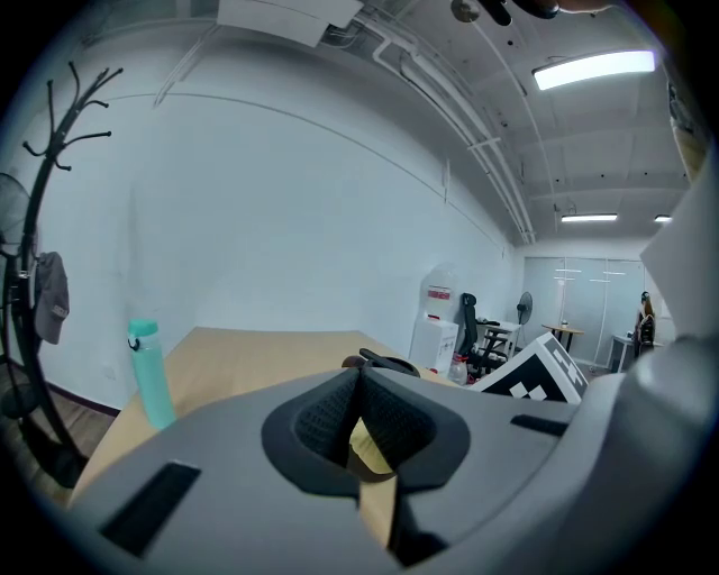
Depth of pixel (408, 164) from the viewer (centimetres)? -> 145 centimetres
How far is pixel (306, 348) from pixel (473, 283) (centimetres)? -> 243 centimetres
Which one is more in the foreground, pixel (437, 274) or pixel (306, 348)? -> pixel (306, 348)
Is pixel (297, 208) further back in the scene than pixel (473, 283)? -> no
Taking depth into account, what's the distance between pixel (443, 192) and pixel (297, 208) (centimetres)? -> 169 centimetres
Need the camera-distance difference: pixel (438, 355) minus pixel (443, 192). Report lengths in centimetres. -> -39 centimetres
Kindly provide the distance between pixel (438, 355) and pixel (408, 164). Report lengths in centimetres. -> 184 centimetres
